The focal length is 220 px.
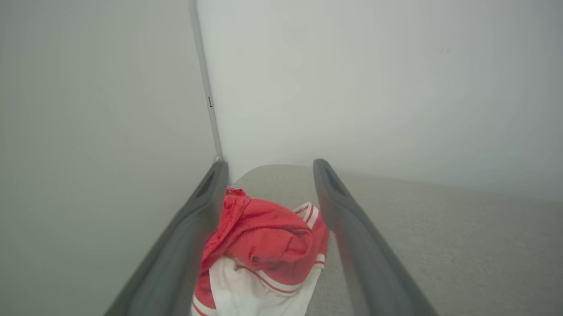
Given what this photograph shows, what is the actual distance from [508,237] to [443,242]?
0.334 ft

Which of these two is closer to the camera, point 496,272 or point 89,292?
point 496,272

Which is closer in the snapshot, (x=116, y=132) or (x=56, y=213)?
(x=56, y=213)

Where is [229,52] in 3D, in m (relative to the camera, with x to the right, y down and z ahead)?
(-0.156, -0.302, 0.656)

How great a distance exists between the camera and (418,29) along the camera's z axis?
0.471m

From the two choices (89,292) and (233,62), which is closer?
(89,292)

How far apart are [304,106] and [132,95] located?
44.7 centimetres

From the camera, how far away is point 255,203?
0.827 feet

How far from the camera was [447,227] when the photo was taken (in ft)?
1.026

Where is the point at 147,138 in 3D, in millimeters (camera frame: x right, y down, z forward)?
(-343, -31, 548)

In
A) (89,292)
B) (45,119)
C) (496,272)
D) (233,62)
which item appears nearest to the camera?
(496,272)

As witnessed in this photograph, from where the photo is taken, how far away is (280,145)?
2.408ft

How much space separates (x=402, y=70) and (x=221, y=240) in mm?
546

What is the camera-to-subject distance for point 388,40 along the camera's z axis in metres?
0.501

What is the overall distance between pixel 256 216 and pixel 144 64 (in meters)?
0.496

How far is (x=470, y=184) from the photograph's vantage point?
56.0 centimetres

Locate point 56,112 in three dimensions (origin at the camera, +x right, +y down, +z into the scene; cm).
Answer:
(-40.8, -7.1, 37.1)

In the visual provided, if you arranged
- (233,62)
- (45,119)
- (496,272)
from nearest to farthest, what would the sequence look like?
(496,272)
(45,119)
(233,62)

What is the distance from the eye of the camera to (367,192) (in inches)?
16.11

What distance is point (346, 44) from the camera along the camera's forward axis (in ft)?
1.760

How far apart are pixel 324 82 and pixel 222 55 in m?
0.331

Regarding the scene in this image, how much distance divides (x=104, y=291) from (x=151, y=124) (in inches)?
16.42

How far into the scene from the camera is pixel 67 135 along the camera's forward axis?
15.47 inches
